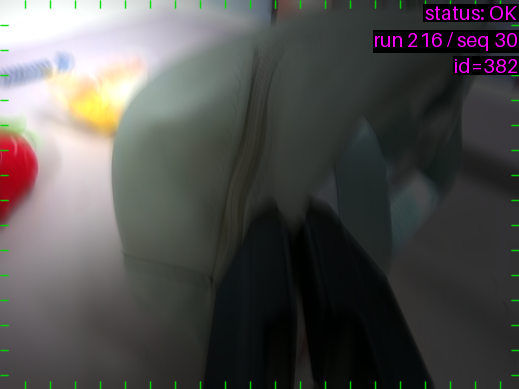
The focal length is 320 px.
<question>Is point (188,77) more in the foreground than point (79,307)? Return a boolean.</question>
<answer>True</answer>
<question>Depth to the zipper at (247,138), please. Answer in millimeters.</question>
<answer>98 millimetres</answer>
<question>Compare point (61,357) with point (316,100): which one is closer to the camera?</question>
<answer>Point (316,100)</answer>
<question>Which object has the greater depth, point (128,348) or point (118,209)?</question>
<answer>Point (128,348)</answer>
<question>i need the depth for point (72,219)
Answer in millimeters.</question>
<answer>243 millimetres</answer>
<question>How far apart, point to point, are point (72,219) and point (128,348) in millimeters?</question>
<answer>119 millimetres</answer>
